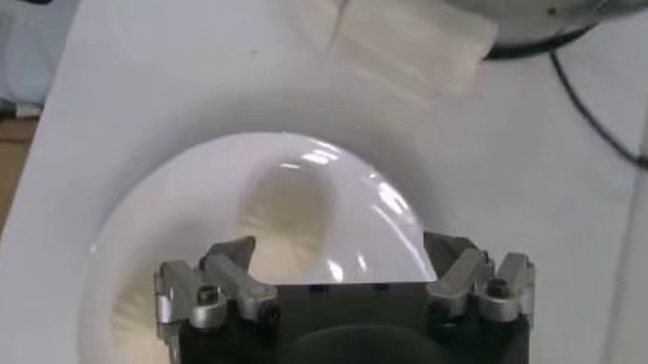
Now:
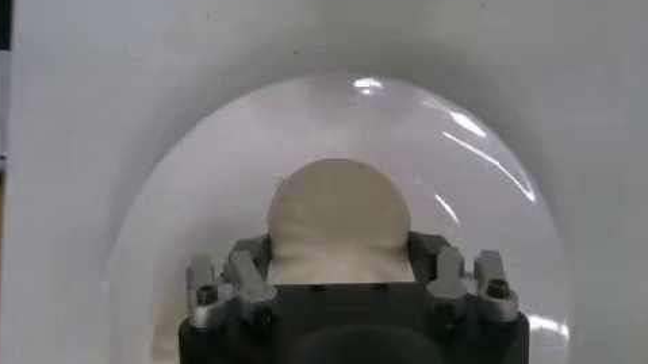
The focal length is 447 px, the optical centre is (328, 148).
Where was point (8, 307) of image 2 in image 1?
[4, 246]
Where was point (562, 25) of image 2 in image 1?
[485, 147]
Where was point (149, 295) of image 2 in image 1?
[118, 266]
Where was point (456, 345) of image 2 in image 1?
on the gripper
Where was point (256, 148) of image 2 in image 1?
[231, 177]
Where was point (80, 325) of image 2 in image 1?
[56, 274]
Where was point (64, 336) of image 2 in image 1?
[41, 279]
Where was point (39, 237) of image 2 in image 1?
[45, 198]
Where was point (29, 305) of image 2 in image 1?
[21, 248]
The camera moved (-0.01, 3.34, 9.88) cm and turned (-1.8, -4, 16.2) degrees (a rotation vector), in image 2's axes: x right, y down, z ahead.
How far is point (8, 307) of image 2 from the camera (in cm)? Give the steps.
Match in image 1: (4, 246)
Lens distortion: small
Corrected for the turn = (4, 246) rotated by (1.8, 4, -16.2) degrees = (87, 305)
Disparity in x = 87 - 8 = 79 px
Pixels from centre = 87 - 328 = -241 px
Depth = (focal length * move right - pixels from centre * move ahead) / disparity = (447 * (-0.01) - (-241) * 9.88) / 79 = (-4.47 - (-2381.08)) / 79 = 2376.61 / 79 = 30.1 cm
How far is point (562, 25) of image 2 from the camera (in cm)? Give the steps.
Match in image 1: (485, 147)
Lens distortion: small
Corrected for the turn = (485, 147) rotated by (1.8, 4, -16.2) degrees = (512, 83)
Disparity in y = 83 - 25 = 58 px
Pixels from centre = 83 - 148 = -65 px
Depth = (focal length * move down - pixels from centre * move ahead) / disparity = (447 * 3.34 - (-65) * 9.88) / 58 = (1492.98 - (-642.2)) / 58 = 2135.18 / 58 = 36.8 cm
